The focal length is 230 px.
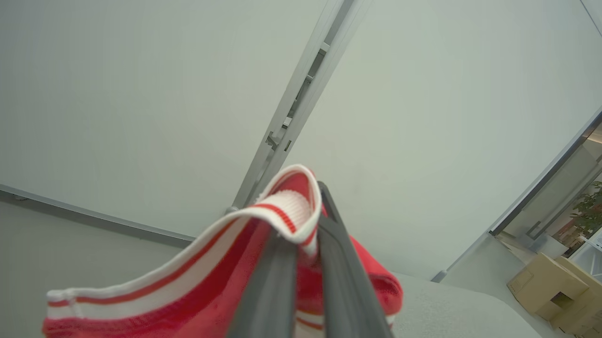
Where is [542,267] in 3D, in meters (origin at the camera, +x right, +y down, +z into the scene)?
(1.992, 0.689, 1.806)

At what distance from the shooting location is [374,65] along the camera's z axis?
591 mm

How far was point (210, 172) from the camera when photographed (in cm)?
65.8

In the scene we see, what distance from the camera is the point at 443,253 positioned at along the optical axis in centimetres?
99.8

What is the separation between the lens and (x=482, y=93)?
2.203 feet

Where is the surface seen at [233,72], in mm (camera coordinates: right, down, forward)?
(-169, -275, 552)

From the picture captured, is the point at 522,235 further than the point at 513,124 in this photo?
Yes

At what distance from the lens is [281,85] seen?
1.912ft

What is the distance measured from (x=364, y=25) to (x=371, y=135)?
283 millimetres

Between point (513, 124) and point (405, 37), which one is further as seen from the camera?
point (513, 124)

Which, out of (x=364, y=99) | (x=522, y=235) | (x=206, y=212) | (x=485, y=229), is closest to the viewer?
(x=364, y=99)

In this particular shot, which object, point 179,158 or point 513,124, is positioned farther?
point 513,124

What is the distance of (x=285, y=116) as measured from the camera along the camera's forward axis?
62.4 cm

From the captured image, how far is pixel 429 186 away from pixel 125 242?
1043 millimetres

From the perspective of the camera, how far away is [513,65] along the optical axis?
64.0cm

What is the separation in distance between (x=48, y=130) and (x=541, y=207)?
4741 mm

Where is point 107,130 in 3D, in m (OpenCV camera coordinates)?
(-0.494, -0.138, 0.563)

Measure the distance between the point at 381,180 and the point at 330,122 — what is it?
0.270m

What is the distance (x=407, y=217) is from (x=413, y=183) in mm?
144

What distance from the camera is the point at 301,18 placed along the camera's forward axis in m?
0.518

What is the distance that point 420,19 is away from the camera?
0.553 m

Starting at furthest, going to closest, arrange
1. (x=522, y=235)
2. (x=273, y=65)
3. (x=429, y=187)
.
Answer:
(x=522, y=235) → (x=429, y=187) → (x=273, y=65)

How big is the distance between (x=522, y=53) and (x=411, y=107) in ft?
1.162
